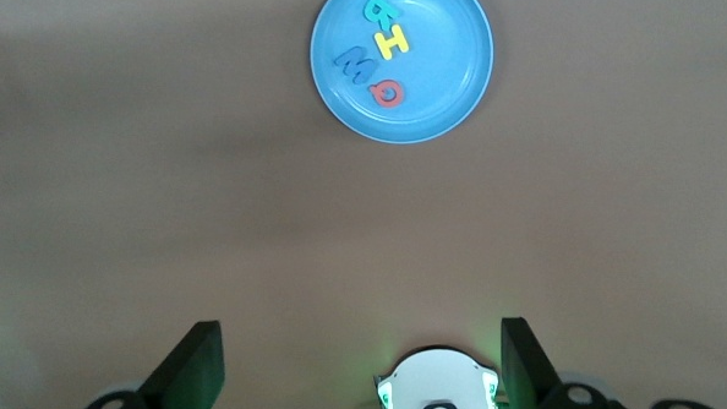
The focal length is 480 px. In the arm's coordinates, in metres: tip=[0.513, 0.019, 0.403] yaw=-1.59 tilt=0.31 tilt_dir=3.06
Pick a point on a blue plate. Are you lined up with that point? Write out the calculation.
Blue plate: at (400, 45)
Going straight down, the gripper lands at: (386, 59)
Offset right in the picture: about 0.015 m
Offset up in the picture: about 0.015 m
Picture right, in the arm's axes = (cos(yaw), sin(yaw)) = (cos(-1.59), sin(-1.59)) = (-0.019, -1.000)
Picture up, in the arm's axes = (-sin(yaw), cos(yaw)) = (1.000, -0.019)
Move = offset right * picture right + offset up * picture up = 0.015 * (-0.019, -1.000) + 0.015 * (1.000, -0.019) = (0.015, -0.015) m
New position = tip + move = (0.513, 0.019) + (0.015, -0.015) = (0.528, 0.004) m
Distance to move = sqrt(0.015^2 + (-0.015)^2) = 0.021 m
Lined up (within 0.02 m)? 0.021 >= 0.02, so no
